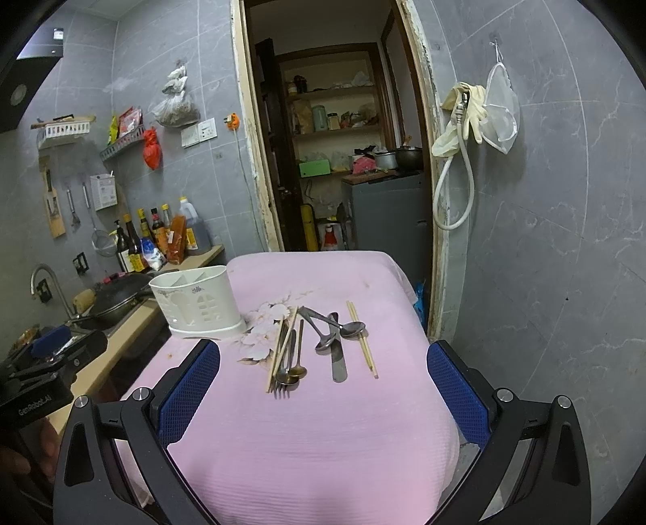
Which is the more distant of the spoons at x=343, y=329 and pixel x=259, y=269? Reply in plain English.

Pixel x=259, y=269, by depth.

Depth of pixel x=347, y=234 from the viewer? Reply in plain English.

Depth: 1.86 metres.

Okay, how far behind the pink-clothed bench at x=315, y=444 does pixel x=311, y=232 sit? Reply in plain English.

Pixel x=311, y=232 sits 1.77 metres further back.

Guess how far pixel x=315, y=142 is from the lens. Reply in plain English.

2.03 metres or so.

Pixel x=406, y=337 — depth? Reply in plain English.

Estimated at 0.36 metres.

